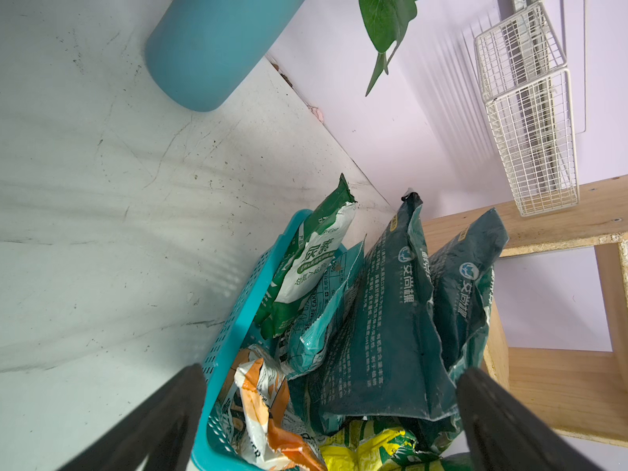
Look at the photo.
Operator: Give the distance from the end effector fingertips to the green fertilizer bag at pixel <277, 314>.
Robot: 23.4 cm.
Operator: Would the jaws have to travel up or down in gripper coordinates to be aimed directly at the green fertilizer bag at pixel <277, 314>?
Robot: Down.
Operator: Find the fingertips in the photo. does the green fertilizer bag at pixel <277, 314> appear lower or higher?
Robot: Higher.
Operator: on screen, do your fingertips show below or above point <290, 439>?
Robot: Above.
